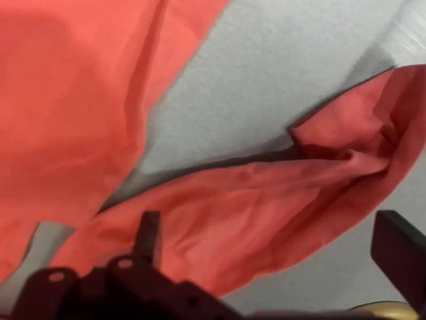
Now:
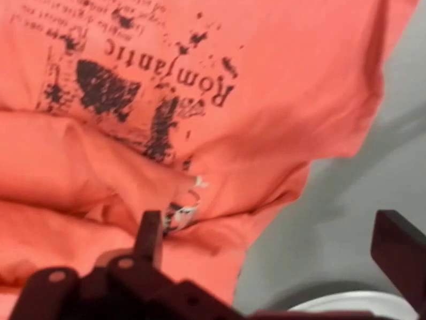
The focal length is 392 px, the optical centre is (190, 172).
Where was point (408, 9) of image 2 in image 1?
[192, 38]
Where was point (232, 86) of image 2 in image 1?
out of view
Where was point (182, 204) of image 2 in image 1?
out of view
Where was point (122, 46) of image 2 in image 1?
out of view
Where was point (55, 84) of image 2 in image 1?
out of view
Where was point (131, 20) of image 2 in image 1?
out of view
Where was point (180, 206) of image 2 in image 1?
out of view
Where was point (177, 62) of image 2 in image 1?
out of view
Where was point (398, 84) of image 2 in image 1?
[172, 141]
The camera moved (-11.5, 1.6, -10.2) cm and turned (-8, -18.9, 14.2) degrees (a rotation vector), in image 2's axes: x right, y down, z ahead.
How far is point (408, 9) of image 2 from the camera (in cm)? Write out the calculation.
Same point in image 1: (192, 38)
Lens distortion: small
Corrected for the turn = (192, 38) rotated by (8, 18.9, -14.2) degrees = (284, -47)
Shift in x = 284 − 408 = -124 px
Pixels from centre = 284 − 190 = 94 px
Depth = (focal length × move right − pixels from centre × move ahead) ÷ shift = (392 × (-11.5) − 94 × (-10.2)) ÷ (-124) = (-4508 − (-958.8)) ÷ (-124) = -3549.2 ÷ (-124) = 28.6 cm
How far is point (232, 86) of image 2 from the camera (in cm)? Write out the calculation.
Same point in image 1: out of view, so can't triangulate
Estimated depth ≈ 30.7 cm
